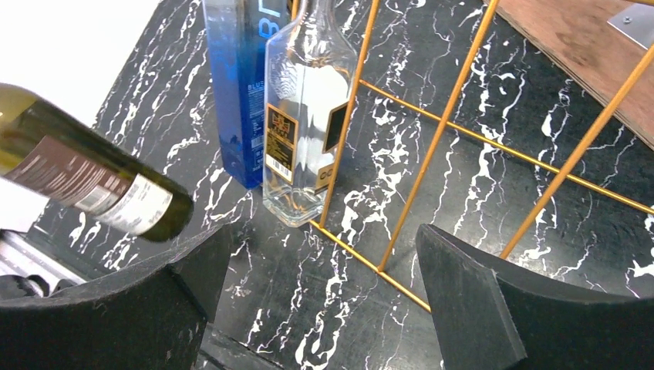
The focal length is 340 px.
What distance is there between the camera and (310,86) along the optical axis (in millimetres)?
281

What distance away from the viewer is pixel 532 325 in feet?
0.216

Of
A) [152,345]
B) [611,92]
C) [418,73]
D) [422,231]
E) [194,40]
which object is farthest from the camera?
[194,40]

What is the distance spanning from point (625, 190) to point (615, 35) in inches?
6.68

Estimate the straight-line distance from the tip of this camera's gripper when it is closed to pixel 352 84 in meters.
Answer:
0.180

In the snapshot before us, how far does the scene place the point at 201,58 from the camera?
598mm

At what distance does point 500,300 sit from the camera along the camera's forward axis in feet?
0.256

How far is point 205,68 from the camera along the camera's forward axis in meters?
0.584

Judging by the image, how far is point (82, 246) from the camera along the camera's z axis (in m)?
0.545

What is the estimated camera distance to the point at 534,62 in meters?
0.385

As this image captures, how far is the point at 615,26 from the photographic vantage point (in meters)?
0.353

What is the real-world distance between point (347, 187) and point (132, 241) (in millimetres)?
347

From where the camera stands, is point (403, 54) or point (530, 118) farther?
point (403, 54)

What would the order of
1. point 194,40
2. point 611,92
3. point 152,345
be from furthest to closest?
point 194,40, point 611,92, point 152,345

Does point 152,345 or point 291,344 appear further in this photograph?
point 291,344

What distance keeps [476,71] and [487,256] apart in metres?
0.372

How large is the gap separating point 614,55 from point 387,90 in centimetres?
24.0

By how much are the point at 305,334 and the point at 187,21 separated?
0.622m

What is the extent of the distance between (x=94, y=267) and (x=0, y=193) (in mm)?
272

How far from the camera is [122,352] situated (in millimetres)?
71

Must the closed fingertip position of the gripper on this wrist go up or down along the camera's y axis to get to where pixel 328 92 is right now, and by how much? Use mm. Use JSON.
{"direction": "up", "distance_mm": 102}

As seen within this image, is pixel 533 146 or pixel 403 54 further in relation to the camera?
pixel 403 54

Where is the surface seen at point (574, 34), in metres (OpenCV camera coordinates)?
(0.273, -0.171, 0.366)

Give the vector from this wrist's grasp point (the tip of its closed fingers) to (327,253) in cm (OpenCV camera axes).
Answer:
(0.8, 5.9, 24.5)

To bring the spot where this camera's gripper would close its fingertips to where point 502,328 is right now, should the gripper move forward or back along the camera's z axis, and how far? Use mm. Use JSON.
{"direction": "back", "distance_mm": 72}

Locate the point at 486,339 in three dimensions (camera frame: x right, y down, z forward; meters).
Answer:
(0.041, 0.039, 0.085)

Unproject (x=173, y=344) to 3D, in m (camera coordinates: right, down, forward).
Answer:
(-0.044, 0.044, 0.094)
